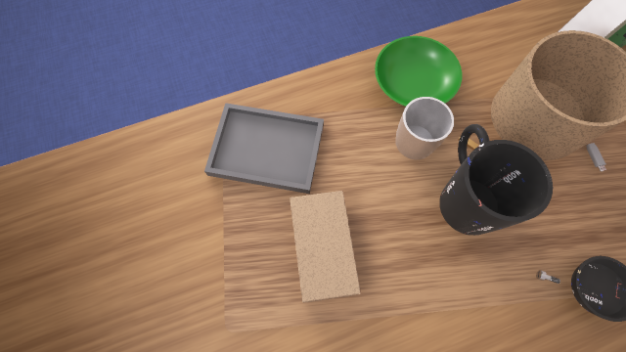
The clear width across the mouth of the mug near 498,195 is 8 centimetres.
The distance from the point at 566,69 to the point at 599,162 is 13 centimetres.
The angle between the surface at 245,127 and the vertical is 90°.
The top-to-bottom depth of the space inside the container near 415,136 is 6 centimetres.
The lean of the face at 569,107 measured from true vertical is 90°.
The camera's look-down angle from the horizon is 70°.
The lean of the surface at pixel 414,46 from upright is 44°.
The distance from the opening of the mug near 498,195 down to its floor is 9 centimetres.
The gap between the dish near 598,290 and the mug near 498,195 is 9 centimetres.
